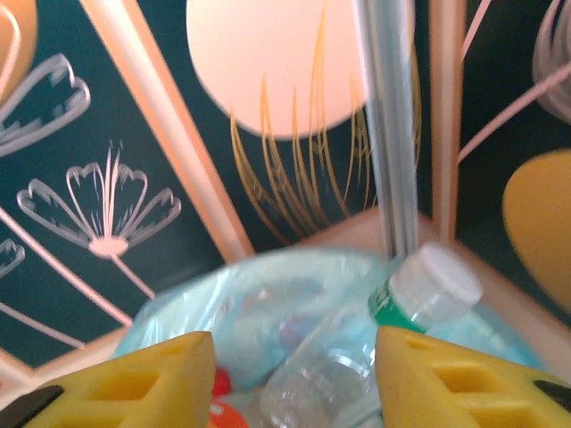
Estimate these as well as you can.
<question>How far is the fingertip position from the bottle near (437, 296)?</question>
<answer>about 10.9 centimetres</answer>
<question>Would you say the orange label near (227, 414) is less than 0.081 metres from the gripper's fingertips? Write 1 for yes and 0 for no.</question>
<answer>0</answer>
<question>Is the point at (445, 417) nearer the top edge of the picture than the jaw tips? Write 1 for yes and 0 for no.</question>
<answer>0</answer>
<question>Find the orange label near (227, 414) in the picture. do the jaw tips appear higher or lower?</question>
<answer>higher</answer>
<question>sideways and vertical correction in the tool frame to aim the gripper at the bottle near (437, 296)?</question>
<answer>right 7.3 centimetres, down 4.0 centimetres</answer>
